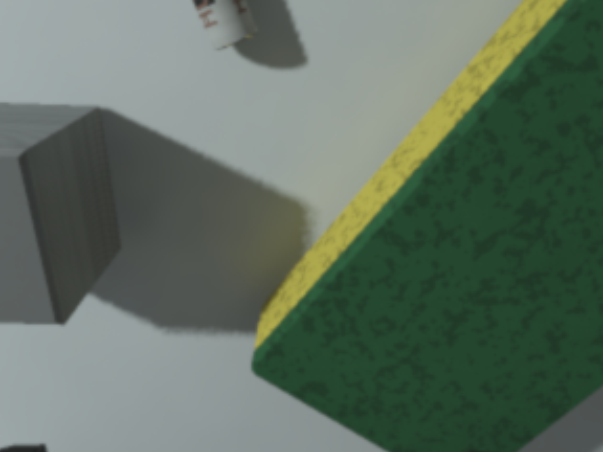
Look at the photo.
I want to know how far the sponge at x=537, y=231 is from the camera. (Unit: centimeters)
11.3 cm
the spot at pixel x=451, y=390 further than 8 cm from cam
yes
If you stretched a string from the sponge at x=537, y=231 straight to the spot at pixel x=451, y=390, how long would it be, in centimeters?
4.6 cm
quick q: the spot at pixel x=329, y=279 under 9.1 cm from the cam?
no
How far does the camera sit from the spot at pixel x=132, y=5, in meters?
0.126 m
